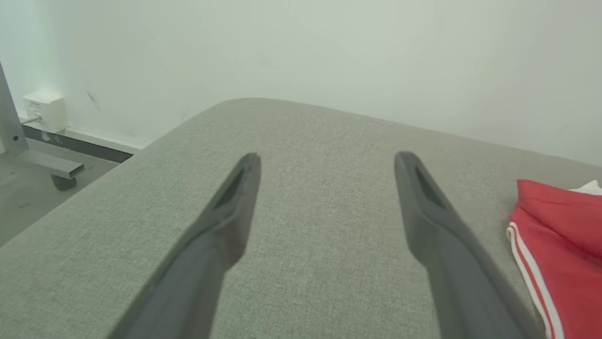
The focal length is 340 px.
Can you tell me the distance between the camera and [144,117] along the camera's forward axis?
2.760ft

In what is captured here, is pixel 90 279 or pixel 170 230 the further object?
pixel 170 230

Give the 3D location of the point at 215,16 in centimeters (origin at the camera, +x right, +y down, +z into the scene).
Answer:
(-17.2, -31.0, 66.8)

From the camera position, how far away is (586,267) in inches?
9.62

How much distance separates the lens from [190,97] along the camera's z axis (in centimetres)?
77.5

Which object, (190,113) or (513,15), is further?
(190,113)

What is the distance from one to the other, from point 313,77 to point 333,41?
82 mm

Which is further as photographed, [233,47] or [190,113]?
[190,113]

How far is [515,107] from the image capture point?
1.909 ft

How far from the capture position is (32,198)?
80.6 cm

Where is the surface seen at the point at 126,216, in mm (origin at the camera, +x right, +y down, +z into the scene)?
(-150, 41, 298)

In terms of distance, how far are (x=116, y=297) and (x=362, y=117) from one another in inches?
14.77

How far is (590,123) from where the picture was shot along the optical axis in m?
0.557

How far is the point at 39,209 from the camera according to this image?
78.3 centimetres

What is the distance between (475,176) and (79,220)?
395mm

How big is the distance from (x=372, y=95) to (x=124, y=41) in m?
0.568

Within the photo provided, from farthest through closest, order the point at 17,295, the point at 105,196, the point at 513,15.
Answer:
the point at 513,15
the point at 105,196
the point at 17,295

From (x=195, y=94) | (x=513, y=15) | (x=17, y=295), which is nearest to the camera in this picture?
(x=17, y=295)

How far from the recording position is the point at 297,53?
2.150 ft

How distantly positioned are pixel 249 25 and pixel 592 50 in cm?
61.9

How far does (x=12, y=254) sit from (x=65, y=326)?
0.099 metres

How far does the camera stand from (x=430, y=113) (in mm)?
633

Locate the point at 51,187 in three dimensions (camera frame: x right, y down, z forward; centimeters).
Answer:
(-61.2, 4.2, 84.4)
